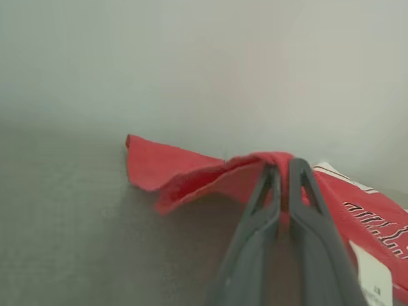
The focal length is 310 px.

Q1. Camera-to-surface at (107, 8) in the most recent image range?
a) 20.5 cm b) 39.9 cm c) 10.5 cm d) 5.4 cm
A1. b) 39.9 cm

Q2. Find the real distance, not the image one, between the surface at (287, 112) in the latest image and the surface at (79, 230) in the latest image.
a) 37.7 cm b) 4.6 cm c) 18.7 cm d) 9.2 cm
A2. a) 37.7 cm

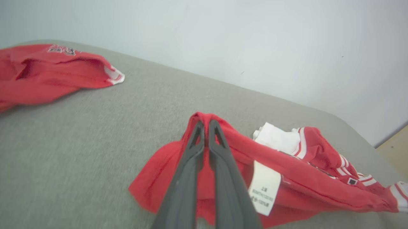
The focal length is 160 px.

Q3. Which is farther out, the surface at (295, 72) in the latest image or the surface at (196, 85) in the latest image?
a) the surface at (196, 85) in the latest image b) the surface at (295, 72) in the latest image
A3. b) the surface at (295, 72) in the latest image

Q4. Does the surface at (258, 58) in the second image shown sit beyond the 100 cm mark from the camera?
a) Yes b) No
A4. b) No

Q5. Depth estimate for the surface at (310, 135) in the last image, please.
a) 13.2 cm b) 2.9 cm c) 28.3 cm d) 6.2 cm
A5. c) 28.3 cm

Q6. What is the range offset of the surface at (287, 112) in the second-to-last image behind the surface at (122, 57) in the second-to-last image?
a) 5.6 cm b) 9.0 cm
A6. b) 9.0 cm

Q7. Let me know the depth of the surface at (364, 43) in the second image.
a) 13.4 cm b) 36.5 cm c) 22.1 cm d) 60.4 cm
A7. d) 60.4 cm

